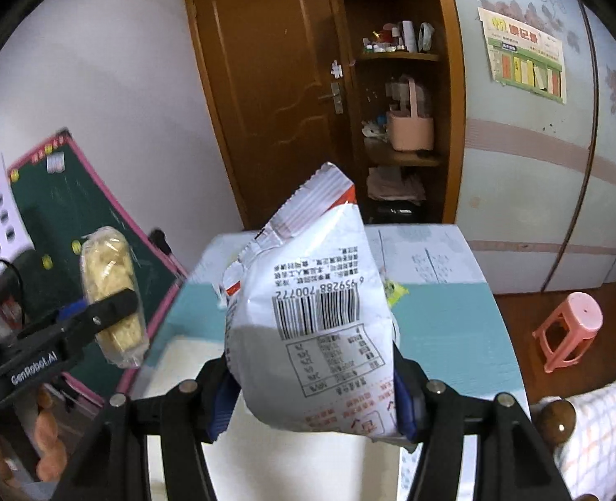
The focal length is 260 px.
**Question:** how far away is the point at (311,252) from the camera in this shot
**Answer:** 79 millimetres

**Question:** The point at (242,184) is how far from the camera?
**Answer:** 1728 millimetres

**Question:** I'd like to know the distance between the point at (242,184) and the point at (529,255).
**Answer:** 1830 millimetres

